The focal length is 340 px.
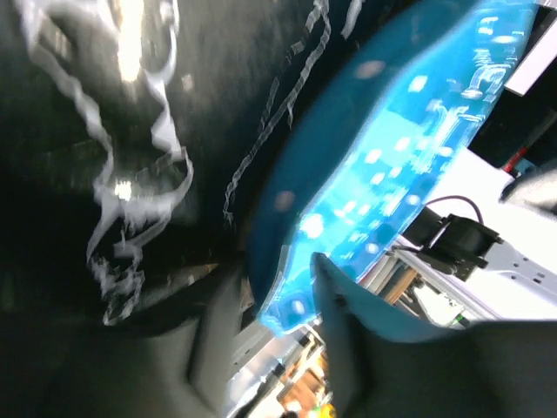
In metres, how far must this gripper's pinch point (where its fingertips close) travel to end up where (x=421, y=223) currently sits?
0.444

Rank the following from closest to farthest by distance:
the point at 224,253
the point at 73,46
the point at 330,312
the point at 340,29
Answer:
the point at 73,46 → the point at 330,312 → the point at 340,29 → the point at 224,253

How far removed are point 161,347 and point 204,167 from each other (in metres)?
0.055

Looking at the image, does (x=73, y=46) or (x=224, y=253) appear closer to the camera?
(x=73, y=46)

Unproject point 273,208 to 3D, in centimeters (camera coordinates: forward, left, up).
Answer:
(10.7, 0.2, 0.1)

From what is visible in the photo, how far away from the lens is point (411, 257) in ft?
2.886

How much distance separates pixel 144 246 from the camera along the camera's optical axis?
3.69 inches

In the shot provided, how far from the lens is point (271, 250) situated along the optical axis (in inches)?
4.34

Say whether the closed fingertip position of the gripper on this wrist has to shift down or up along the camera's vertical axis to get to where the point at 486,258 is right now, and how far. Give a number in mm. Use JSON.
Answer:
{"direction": "down", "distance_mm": 46}

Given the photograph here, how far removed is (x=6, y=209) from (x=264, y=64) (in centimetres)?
6.1

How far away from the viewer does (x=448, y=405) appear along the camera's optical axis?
31mm

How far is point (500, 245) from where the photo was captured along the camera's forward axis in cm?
47.8

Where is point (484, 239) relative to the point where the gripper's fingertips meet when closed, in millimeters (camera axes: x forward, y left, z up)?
(341, -300, -20)

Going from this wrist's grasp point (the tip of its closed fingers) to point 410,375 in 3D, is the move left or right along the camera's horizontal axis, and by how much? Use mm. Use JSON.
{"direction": "right", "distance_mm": 17}

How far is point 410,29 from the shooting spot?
0.315 ft

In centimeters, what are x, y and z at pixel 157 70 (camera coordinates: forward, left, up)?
(6.1, 2.2, 2.6)

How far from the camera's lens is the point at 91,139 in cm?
6.0

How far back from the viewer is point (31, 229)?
0.062 metres

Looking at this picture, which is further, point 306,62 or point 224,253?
point 224,253

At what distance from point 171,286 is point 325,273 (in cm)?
5.6

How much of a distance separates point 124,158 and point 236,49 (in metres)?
0.033

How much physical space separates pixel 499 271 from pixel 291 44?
0.496 m

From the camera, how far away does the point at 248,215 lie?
0.443ft

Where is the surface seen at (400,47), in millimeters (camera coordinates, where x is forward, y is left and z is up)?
(93, -34, 46)

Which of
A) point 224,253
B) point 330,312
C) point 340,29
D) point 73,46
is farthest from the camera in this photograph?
point 224,253

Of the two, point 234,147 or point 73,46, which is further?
point 234,147

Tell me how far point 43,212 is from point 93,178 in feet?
0.035
